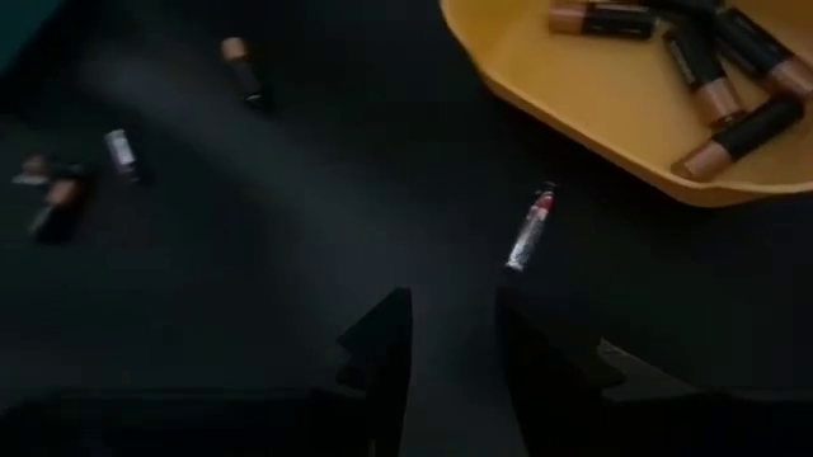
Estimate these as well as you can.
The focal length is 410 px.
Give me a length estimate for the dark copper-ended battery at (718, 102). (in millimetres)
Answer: The estimate for the length of the dark copper-ended battery at (718, 102) is 48 mm.
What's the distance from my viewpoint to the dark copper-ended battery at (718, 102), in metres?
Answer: The distance between the lens and the dark copper-ended battery at (718, 102) is 0.172 m.
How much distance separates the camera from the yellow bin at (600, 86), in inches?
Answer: The distance between the lens and the yellow bin at (600, 86) is 7.7 in.
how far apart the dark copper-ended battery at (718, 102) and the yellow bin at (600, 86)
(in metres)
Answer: The straight-line distance between the dark copper-ended battery at (718, 102) and the yellow bin at (600, 86) is 0.048 m.
